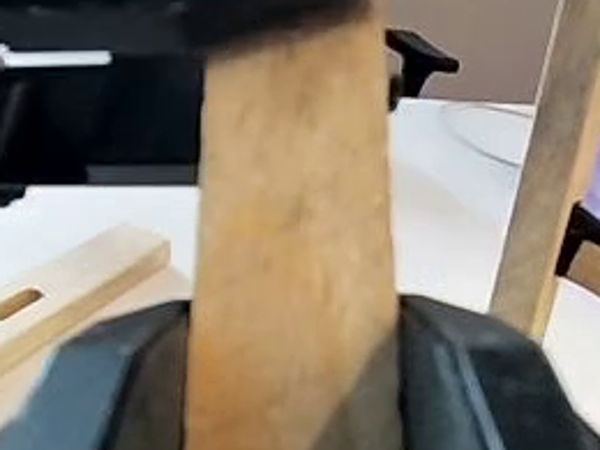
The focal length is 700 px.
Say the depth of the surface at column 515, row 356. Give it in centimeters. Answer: 7.1 centimeters
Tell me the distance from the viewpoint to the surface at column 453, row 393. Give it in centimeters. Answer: 7.0 centimeters
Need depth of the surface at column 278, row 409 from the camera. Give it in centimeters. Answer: 8.7 centimeters
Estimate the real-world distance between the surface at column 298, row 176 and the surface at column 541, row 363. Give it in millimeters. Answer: 44 millimeters
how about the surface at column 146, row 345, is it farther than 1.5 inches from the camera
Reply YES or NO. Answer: YES
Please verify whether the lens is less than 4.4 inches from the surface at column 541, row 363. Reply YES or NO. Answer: YES
